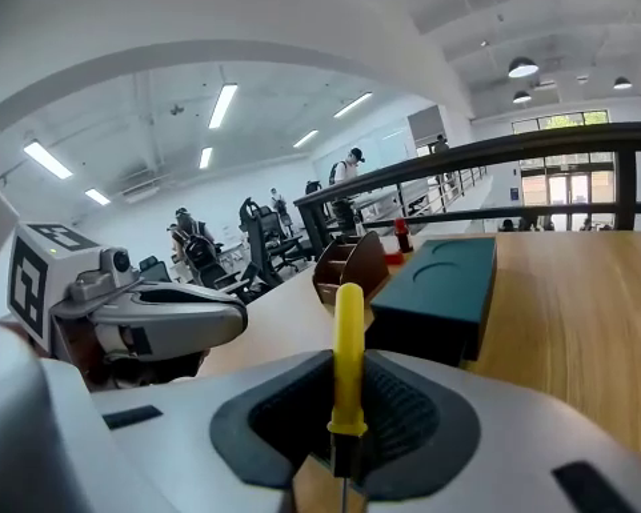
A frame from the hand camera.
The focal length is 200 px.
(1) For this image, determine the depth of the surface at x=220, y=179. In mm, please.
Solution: 5480 millimeters
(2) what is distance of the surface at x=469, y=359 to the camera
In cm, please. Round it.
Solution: 19 centimeters
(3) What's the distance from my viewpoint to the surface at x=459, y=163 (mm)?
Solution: 523 millimeters
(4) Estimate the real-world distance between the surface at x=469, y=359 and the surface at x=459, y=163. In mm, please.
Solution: 612 millimeters
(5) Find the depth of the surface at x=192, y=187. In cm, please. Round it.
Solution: 516 centimeters
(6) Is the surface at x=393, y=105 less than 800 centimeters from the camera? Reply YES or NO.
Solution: YES
